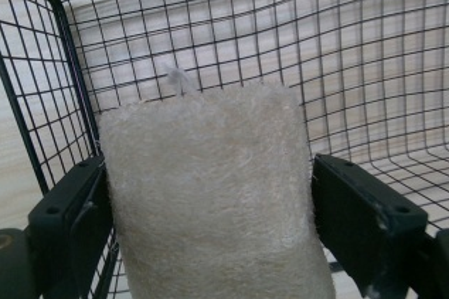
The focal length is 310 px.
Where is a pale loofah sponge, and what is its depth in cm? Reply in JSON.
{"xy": [206, 152], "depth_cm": 7.4}
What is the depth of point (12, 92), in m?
0.11
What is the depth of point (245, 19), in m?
0.18
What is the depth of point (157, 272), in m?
0.08
